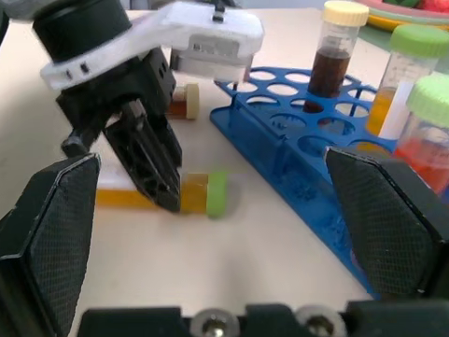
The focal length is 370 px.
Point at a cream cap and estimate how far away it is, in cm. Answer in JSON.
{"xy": [192, 102], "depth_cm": 34.8}
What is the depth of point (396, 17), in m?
0.601
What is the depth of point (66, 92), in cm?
20.2
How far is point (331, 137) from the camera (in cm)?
25.9
